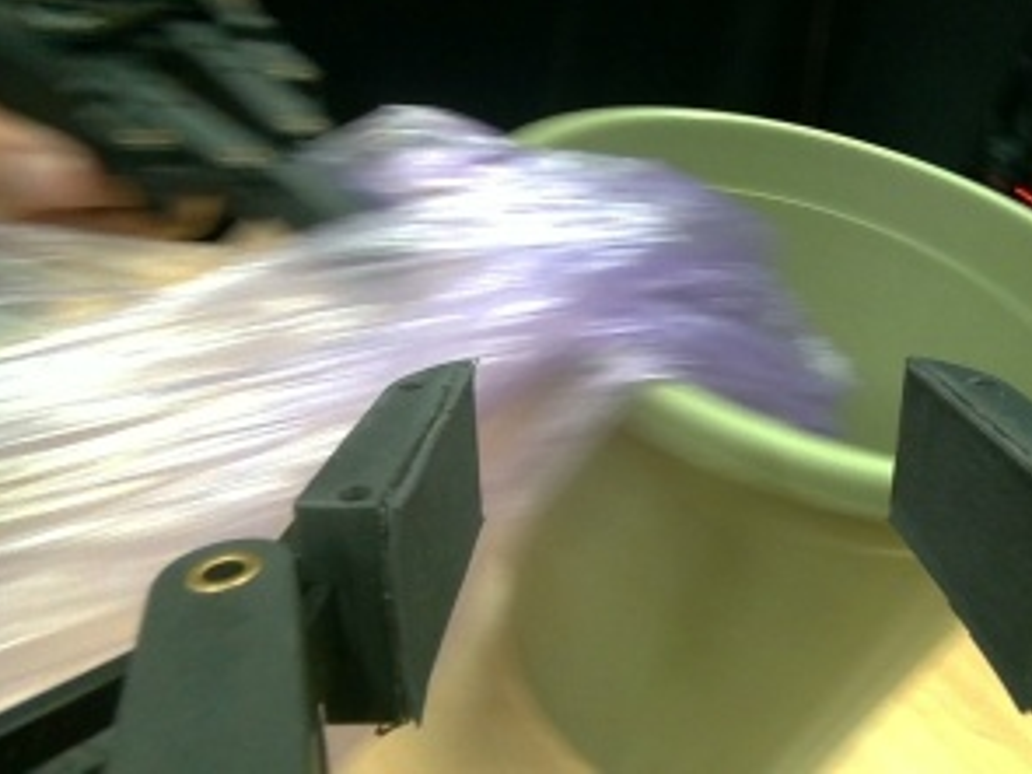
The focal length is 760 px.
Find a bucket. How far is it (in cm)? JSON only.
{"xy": [729, 611], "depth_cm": 20.1}
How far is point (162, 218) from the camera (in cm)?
19.5
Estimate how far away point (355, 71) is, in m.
1.240
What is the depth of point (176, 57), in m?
0.208
